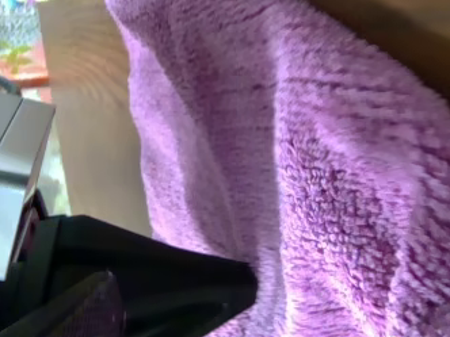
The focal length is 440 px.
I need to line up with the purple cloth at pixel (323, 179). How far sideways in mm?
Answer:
right 12
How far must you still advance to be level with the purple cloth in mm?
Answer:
25
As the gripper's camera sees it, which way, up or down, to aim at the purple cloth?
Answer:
up
